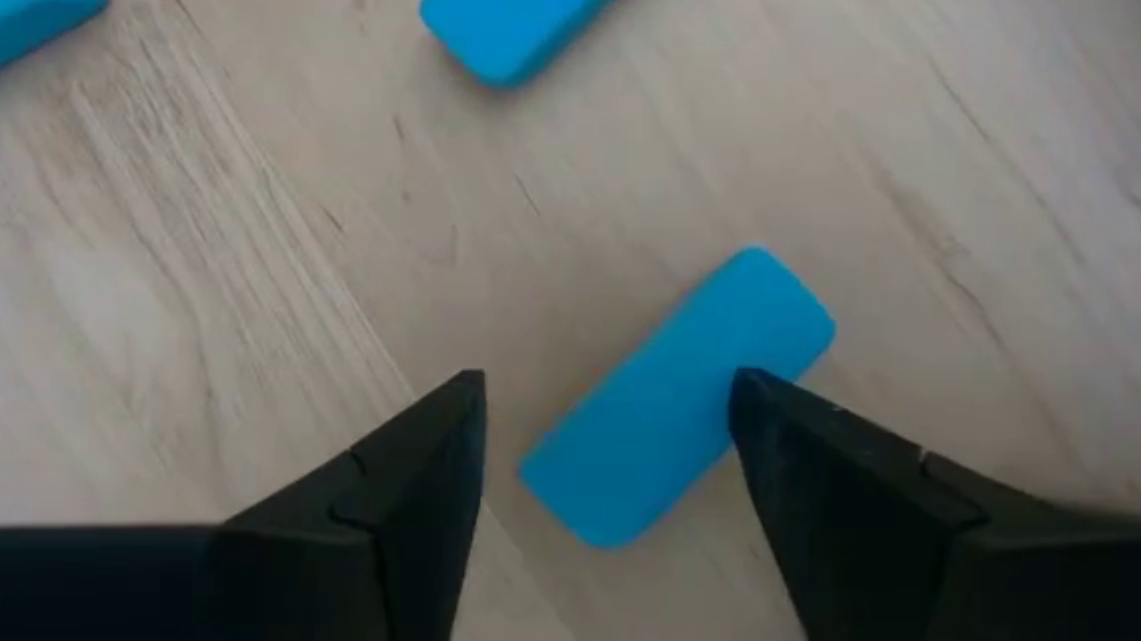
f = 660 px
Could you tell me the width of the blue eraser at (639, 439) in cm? ~2.0 cm
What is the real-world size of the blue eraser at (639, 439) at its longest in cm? ~5.3 cm
